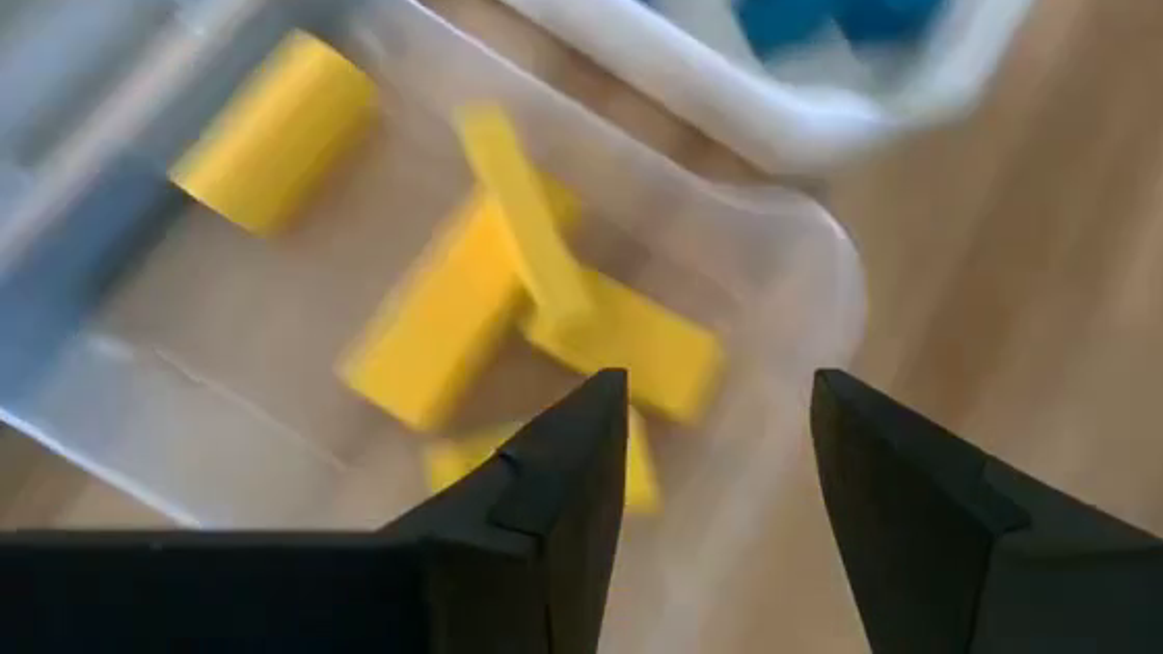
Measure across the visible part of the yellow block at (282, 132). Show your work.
Physical size ≈ 5.9 cm
Opposite edges: (218, 212), (342, 59)
Apparent size = √((342 - 218)² + (212 - 59)²) = 197 px
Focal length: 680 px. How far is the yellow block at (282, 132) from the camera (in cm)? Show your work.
Depth = focal length · physical size / apparent size = 680 · 5.9 / 197 = 20.4 cm
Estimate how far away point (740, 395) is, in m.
0.237
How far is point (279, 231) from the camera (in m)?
0.223
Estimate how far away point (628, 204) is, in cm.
24.4
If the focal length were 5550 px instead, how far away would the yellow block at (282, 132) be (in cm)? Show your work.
Depth = focal length · physical size / apparent size = 5550 · 5.9 / 197 = 166.2 cm
